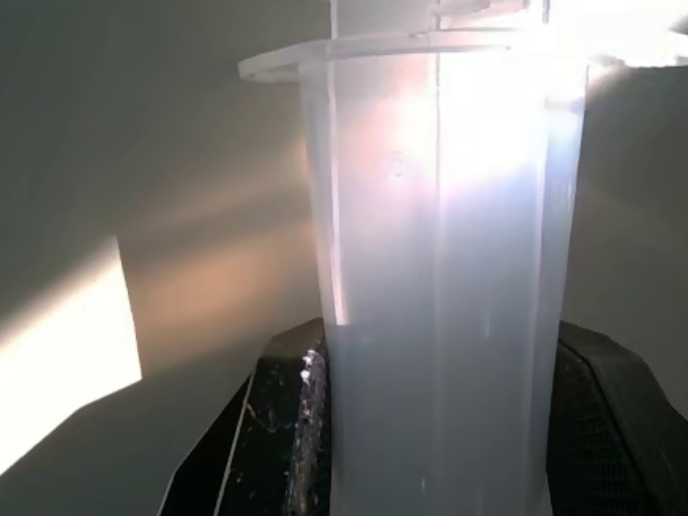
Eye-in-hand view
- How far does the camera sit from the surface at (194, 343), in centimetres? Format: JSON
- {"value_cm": 11.4}
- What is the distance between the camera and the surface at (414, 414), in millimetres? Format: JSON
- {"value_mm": 80}
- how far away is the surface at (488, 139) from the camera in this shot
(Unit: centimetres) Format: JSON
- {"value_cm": 7.4}
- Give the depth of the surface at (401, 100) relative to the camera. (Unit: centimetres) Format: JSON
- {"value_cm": 7.5}
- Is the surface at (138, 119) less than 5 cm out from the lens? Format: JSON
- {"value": false}
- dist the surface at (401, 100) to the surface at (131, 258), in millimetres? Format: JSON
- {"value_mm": 60}
